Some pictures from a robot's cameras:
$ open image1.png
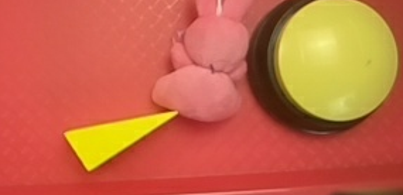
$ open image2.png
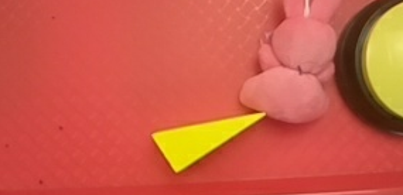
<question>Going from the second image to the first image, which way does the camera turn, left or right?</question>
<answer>Right</answer>
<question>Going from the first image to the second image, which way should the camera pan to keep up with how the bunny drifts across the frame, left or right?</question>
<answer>Right</answer>
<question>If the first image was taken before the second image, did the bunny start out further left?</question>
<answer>Yes</answer>
